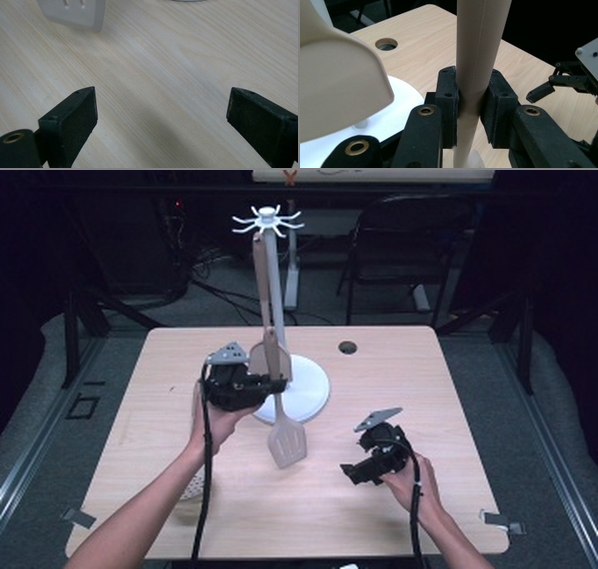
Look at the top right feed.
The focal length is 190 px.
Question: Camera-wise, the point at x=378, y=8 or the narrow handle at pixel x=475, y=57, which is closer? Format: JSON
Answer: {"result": "narrow handle at pixel x=475, y=57"}

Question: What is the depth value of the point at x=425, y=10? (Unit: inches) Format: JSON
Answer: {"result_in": 23.1}

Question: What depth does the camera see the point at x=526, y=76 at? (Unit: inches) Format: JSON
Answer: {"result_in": 17.3}

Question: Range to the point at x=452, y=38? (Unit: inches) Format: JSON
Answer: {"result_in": 19.7}

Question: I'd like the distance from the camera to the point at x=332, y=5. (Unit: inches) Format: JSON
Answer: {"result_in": 37.2}

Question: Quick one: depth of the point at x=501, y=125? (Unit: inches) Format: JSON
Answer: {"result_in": 3.3}

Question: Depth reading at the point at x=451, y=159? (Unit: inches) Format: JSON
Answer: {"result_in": 11.0}

